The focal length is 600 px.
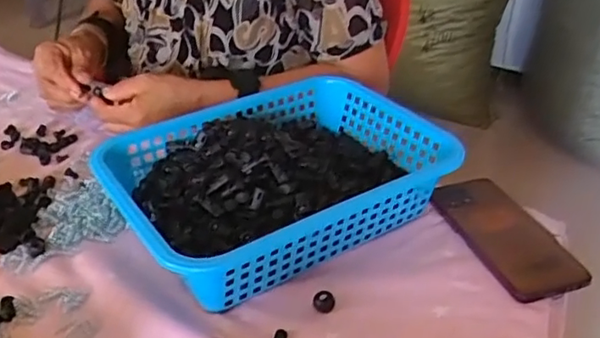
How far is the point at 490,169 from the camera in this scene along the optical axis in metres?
1.780

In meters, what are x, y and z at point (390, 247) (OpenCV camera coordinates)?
(0.083, 0.072, 0.549)

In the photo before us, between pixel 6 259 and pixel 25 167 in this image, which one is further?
pixel 25 167

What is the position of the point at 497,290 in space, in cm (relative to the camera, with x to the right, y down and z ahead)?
(17.0, 10.5, 51.2)

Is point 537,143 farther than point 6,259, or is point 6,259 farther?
point 537,143

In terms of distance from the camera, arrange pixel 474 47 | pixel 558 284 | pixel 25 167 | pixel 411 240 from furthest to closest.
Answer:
pixel 474 47 → pixel 25 167 → pixel 411 240 → pixel 558 284

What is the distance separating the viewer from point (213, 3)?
0.737 metres

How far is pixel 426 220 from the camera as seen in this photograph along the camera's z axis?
57.9 cm

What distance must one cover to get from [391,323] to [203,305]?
151 mm

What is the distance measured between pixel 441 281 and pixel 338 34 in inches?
13.49

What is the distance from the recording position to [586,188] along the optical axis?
1.777 metres

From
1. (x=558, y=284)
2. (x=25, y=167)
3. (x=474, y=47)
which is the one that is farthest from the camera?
(x=474, y=47)

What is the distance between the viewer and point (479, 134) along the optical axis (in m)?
1.783

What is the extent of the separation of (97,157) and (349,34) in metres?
0.351

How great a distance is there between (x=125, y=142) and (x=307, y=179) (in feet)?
0.588

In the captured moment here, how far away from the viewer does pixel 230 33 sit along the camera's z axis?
0.738 m

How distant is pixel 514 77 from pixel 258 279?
165.7cm

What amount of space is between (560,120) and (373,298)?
1.466 metres

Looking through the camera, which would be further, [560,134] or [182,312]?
[560,134]

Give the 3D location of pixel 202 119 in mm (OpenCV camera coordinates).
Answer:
(-99, -51, 607)

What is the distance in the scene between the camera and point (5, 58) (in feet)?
3.041

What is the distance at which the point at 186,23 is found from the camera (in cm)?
75.7

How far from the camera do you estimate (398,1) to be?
3.057 feet
